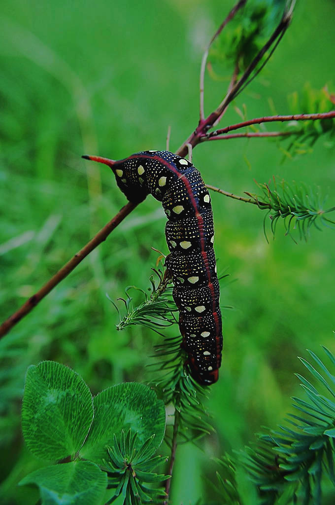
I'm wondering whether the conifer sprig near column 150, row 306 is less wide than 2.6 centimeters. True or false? True
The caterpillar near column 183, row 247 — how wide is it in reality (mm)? About 14 millimeters across.
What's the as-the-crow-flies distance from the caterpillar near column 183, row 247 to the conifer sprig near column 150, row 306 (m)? I get 0.023 meters.
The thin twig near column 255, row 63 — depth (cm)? About 12.4 centimeters from the camera.
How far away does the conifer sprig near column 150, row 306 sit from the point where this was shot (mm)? Looks like 115 millimeters.
